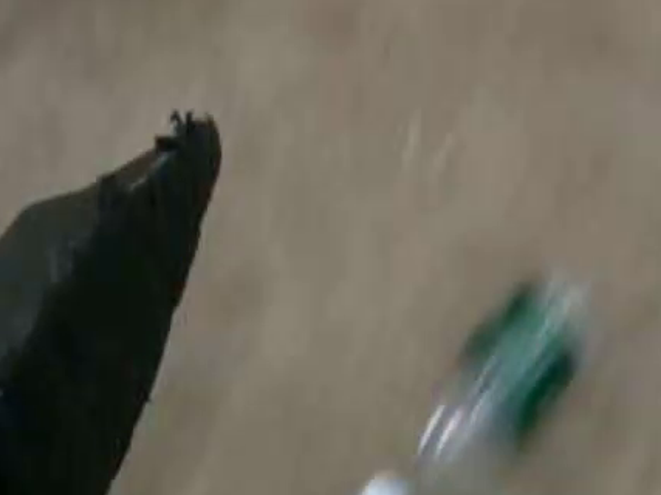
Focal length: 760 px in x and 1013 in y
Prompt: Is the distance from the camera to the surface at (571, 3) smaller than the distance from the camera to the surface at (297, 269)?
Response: no

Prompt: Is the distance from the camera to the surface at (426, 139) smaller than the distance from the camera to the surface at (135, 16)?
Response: yes

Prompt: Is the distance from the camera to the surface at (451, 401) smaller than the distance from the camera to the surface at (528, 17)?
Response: yes

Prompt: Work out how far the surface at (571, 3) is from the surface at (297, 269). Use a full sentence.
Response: The vector from the surface at (571, 3) to the surface at (297, 269) has a length of 34.8 cm.

